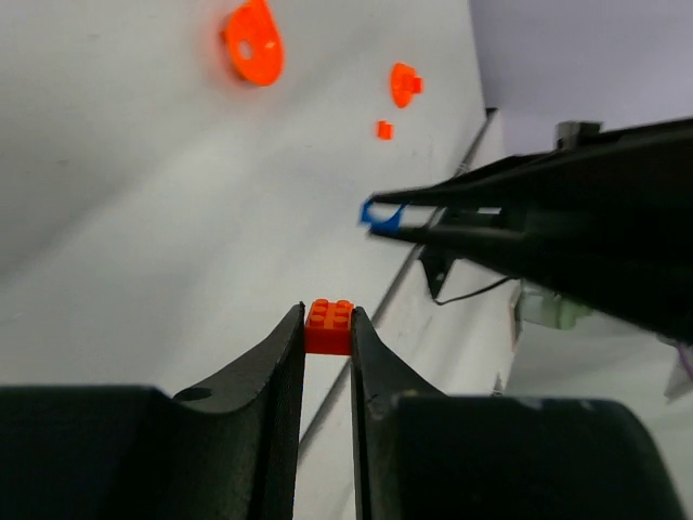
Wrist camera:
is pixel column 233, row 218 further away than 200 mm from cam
yes
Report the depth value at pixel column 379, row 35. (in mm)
about 416 mm
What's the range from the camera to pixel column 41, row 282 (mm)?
about 195 mm
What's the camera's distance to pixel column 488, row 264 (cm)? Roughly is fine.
about 16 cm
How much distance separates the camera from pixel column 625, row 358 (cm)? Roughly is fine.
about 110 cm
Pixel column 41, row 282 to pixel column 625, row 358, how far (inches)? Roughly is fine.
about 51 in
